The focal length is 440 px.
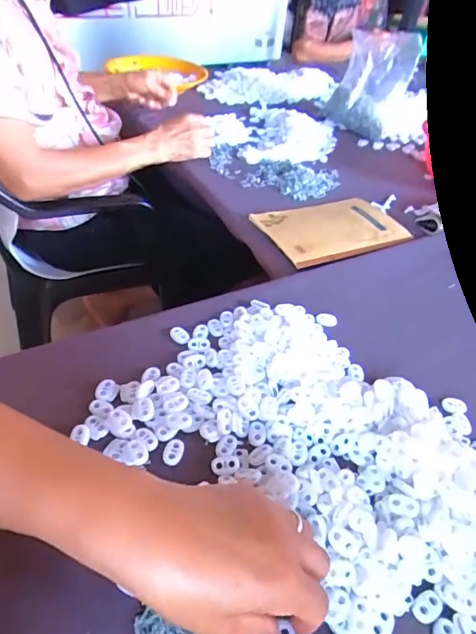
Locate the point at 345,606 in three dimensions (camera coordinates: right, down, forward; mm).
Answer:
(71, 191, 288)

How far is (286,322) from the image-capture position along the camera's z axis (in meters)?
0.473

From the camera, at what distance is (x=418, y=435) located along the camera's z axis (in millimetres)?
357

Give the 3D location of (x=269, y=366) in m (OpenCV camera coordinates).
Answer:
(0.031, 0.048, 0.426)

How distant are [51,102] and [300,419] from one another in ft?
2.126

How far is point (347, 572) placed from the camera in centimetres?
30.0

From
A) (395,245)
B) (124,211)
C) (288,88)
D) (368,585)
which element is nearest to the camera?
(368,585)

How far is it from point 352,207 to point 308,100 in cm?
57.6

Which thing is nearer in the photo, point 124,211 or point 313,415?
point 313,415

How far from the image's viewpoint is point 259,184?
2.545ft

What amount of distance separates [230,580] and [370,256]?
19.14 inches

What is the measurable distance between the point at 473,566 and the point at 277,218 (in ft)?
1.675

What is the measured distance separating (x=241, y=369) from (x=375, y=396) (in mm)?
127

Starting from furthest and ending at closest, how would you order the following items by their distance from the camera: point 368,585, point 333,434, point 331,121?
point 331,121 > point 333,434 > point 368,585

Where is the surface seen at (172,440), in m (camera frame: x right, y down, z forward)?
(-0.055, 0.105, 0.369)

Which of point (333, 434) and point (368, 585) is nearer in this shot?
point (368, 585)

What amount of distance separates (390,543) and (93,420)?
252mm

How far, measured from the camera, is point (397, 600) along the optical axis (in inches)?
11.66

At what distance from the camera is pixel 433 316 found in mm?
579

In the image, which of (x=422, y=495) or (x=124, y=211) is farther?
(x=124, y=211)

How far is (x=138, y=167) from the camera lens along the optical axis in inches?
29.67

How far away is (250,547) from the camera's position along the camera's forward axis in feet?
0.759

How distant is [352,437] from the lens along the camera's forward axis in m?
0.382
